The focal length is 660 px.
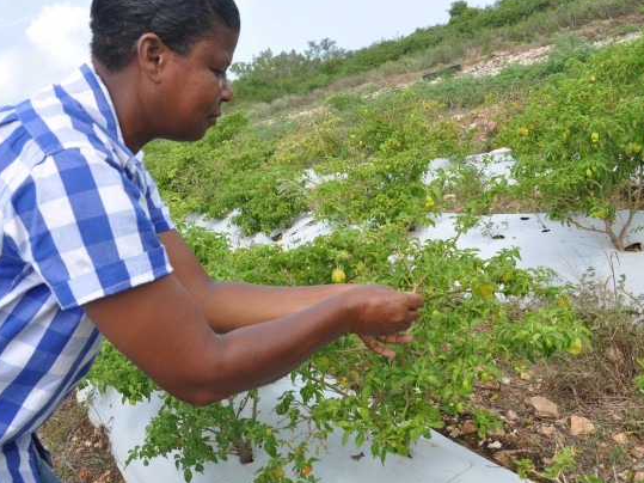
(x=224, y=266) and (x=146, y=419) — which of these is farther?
(x=146, y=419)

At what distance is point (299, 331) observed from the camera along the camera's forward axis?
113 centimetres

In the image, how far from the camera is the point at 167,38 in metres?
1.09

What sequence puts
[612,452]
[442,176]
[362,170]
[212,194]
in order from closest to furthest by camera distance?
[612,452]
[442,176]
[362,170]
[212,194]

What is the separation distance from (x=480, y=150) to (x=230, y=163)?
283 centimetres

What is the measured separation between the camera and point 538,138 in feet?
13.7

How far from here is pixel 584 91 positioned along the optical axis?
3939 millimetres

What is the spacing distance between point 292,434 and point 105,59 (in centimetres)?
195

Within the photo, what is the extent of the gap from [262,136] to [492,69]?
16.8 ft

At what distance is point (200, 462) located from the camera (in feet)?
8.42

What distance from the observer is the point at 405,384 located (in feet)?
7.03

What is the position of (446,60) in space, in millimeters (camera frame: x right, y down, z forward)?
(3704, -5401, 19786)

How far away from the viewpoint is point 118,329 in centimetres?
95

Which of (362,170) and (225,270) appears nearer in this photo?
(225,270)

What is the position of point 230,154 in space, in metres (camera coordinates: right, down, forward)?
(-1.09, -1.03, 7.81)

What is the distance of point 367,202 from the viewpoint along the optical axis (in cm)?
444

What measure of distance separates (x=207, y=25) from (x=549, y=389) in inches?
94.9

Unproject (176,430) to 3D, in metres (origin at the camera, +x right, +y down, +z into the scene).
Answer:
(-0.55, 0.71, 2.47)

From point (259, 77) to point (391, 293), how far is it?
31755mm

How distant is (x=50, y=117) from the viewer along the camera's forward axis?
3.21 ft

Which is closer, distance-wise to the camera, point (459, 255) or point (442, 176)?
point (459, 255)

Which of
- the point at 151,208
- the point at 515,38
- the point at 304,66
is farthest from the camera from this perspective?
the point at 304,66

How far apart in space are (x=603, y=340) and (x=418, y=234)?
6.30 feet
